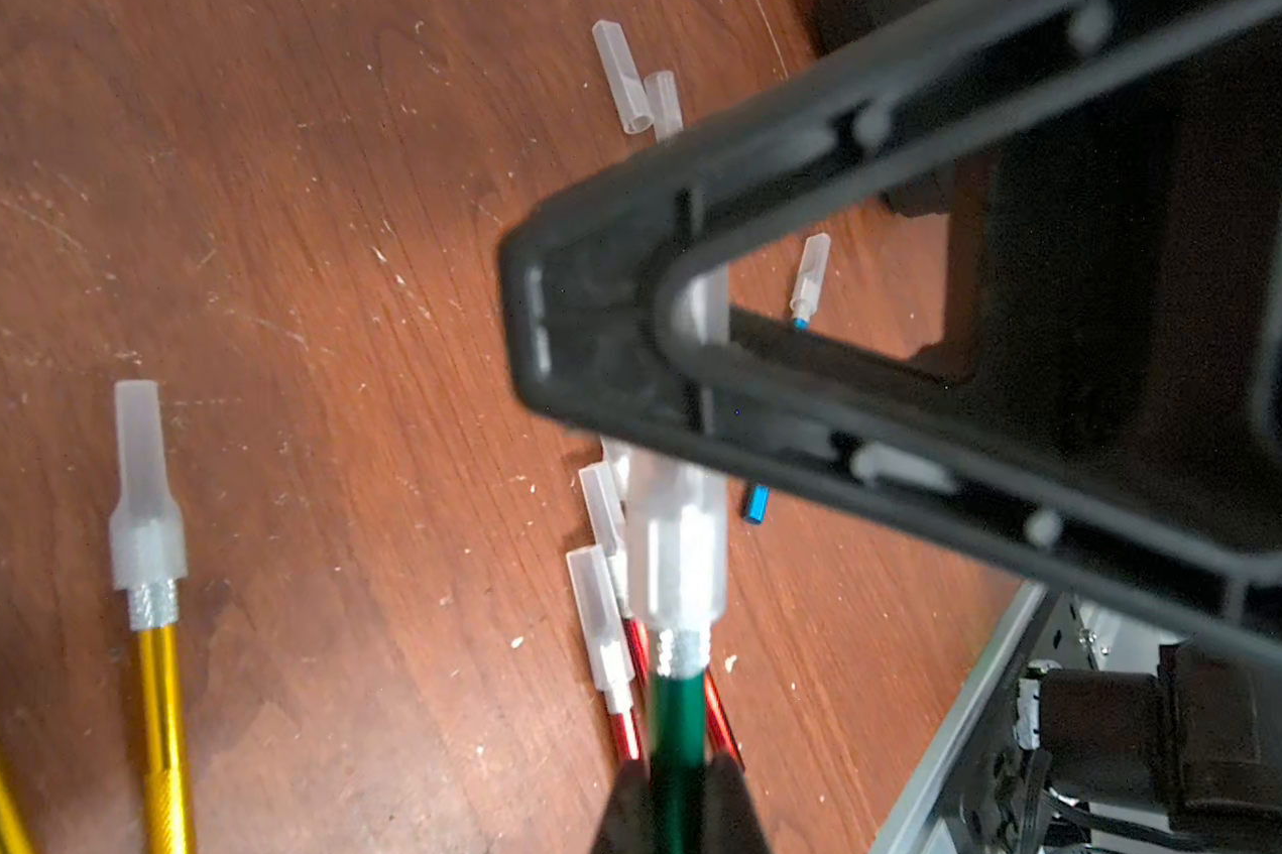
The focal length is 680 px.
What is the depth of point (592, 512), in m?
0.22
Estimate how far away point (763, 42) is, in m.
0.34
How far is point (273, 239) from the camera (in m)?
0.17
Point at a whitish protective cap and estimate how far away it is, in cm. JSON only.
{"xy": [148, 530], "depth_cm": 13.9}
